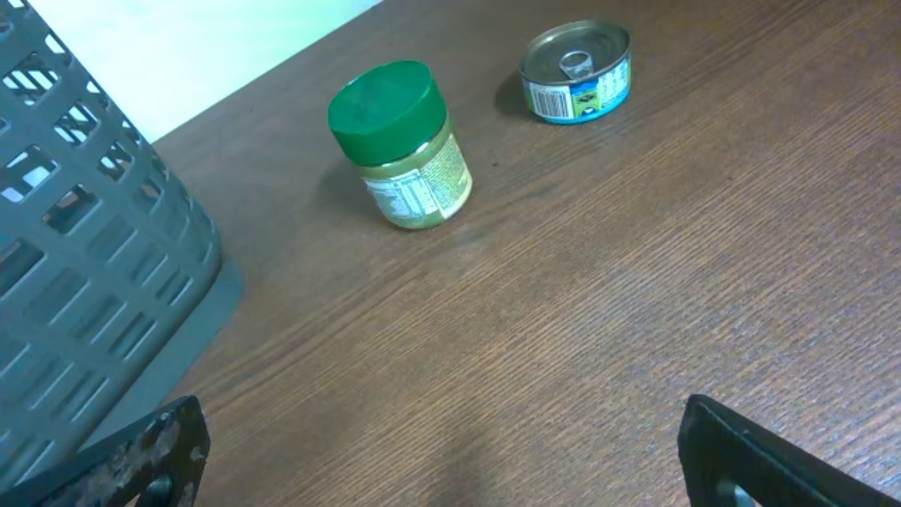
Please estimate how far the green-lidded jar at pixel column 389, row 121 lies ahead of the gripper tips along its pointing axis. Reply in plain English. Depth-wise, along the approach, the green-lidded jar at pixel column 389, row 121 lies in front of the fingers by 174 millimeters.
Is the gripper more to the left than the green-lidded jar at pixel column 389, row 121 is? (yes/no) No
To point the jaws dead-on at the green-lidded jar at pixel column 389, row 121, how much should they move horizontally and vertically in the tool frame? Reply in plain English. In the gripper frame, pointing the fingers straight at the green-lidded jar at pixel column 389, row 121 calls for a shift of 31 millimeters to the left and 34 millimeters up.
